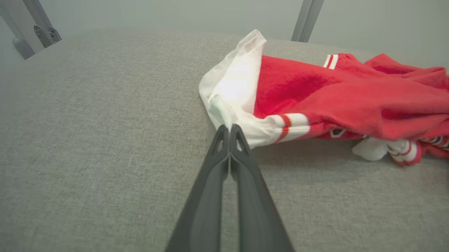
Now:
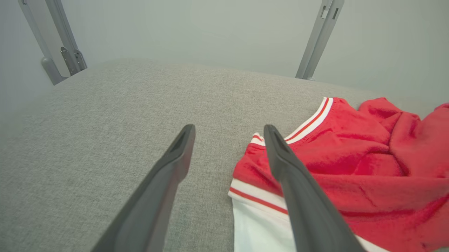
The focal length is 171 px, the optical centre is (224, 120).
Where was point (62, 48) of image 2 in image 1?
[35, 27]
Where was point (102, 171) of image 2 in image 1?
[67, 146]
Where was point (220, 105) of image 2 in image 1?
[203, 69]
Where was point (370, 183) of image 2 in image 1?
moved
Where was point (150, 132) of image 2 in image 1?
[122, 102]
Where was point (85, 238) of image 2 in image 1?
[49, 218]
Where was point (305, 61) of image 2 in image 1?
[300, 25]
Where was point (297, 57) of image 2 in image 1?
[291, 20]
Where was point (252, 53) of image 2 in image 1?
[242, 18]
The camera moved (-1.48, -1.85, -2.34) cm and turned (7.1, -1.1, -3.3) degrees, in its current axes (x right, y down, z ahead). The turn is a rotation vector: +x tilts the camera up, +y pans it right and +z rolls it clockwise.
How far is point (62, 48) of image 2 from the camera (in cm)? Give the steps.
Same point in image 1: (35, 27)
Lens distortion: too large to triangulate
Depth by eye ≈ 68.4 cm
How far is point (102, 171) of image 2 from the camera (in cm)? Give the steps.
Same point in image 1: (67, 146)
Lens distortion: too large to triangulate
Depth by eye ≈ 16.9 cm
